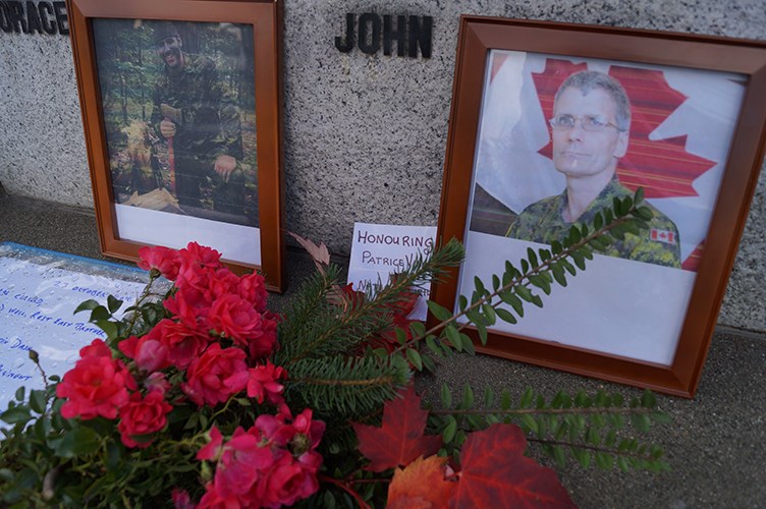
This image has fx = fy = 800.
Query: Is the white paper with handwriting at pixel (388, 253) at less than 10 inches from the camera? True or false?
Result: False
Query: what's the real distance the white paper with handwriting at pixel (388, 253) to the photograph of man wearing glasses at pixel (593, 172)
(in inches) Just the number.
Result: 9
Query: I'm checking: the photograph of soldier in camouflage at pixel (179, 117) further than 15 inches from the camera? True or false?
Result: True
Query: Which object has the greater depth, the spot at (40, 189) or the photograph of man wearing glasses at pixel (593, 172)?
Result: spot at (40, 189)
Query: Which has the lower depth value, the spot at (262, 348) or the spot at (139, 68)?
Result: spot at (262, 348)
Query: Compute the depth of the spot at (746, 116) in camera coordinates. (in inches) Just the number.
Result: 27
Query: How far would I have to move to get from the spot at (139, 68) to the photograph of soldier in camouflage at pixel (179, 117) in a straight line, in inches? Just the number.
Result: 3
